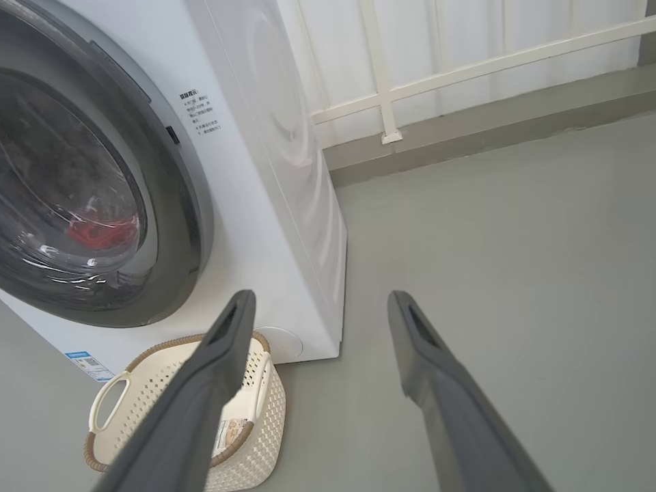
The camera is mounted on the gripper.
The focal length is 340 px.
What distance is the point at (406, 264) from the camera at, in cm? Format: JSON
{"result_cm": 83.5}
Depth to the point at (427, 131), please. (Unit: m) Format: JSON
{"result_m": 1.318}
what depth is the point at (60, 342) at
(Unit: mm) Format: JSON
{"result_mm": 663}
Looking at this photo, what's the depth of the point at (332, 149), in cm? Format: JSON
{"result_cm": 145.2}
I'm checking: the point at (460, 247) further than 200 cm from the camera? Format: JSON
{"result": false}
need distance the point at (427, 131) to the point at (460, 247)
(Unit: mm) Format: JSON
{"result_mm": 655}
